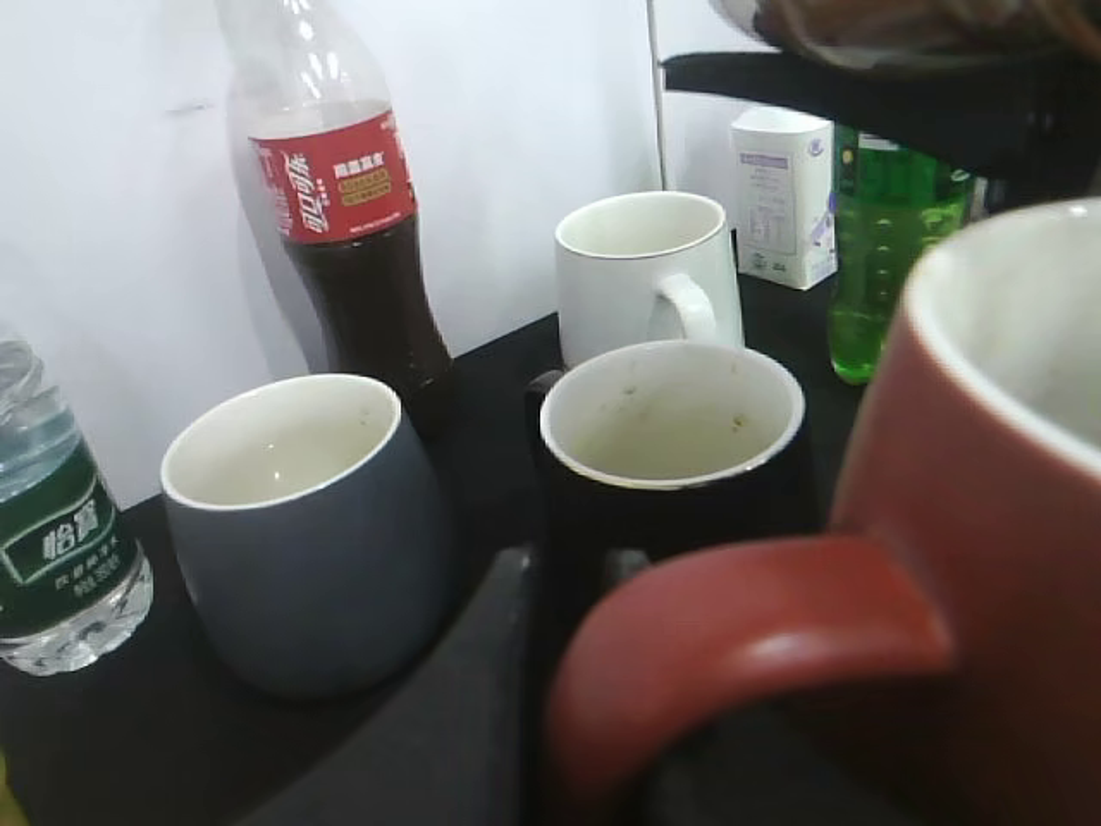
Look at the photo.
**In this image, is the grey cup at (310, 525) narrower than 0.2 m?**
Yes.

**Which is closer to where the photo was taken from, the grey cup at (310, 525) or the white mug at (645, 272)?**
The grey cup.

